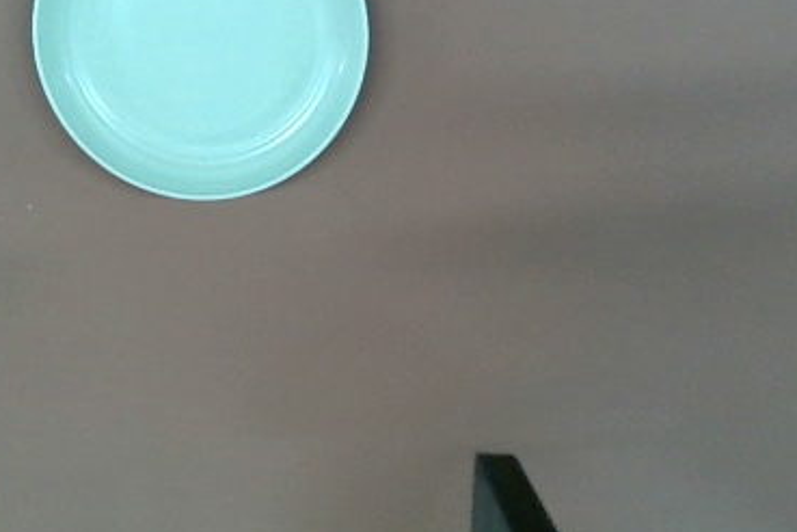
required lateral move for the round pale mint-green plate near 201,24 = Left
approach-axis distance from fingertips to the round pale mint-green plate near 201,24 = 37 cm
